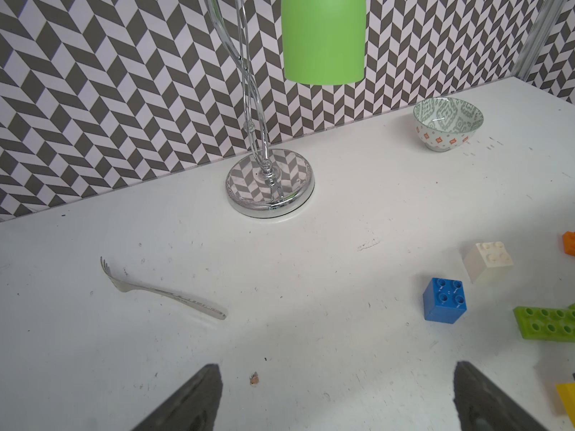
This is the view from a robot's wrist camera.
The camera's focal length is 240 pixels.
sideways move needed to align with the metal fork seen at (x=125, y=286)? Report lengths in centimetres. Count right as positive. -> -24.4
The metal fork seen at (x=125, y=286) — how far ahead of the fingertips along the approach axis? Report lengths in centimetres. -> 17.4
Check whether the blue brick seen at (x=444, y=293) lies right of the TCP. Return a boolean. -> True
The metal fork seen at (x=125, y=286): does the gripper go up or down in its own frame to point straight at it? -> down
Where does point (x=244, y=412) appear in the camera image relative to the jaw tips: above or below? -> Below
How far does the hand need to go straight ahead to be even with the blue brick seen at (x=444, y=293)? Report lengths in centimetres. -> 13.3
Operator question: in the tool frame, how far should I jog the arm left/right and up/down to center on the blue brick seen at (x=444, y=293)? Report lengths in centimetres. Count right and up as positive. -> 12.6, -8.1
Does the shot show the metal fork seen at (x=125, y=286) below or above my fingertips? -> Above
